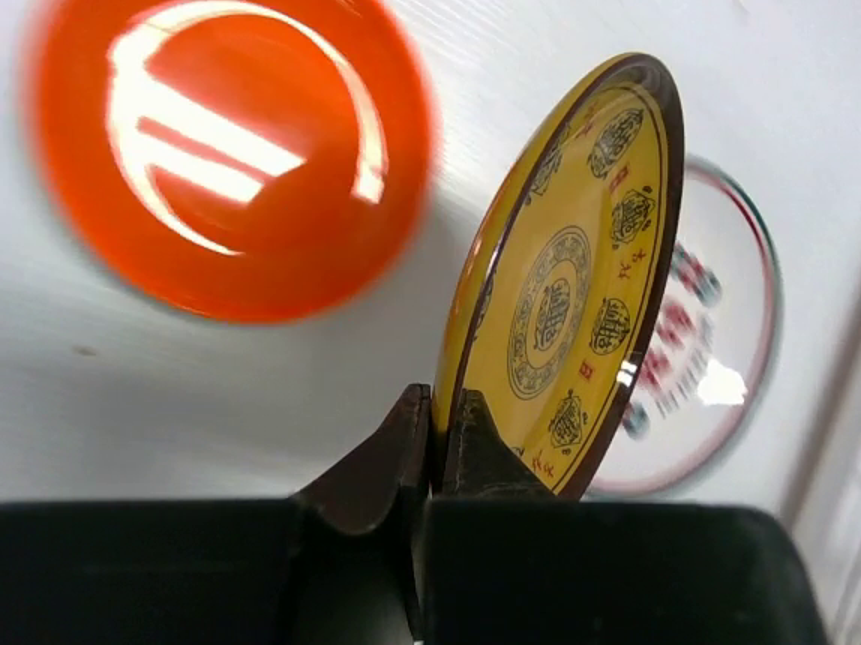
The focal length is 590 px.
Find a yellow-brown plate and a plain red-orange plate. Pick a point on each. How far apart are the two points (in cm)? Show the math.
Yellow-brown plate: at (564, 273), depth ~ 19.0 cm
Plain red-orange plate: at (231, 126), depth ~ 24.3 cm
Difference in the image plane ~ 14.6 cm
Depth difference = 24.3 - 19.0 = 5.3 cm
Total distance = sqrt(difference in the image plane**2 + depth difference**2) = sqrt(14.6**2 + 5.3**2) = 15.5 cm
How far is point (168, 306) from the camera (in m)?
0.251
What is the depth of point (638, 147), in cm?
18.3
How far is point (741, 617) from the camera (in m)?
0.030
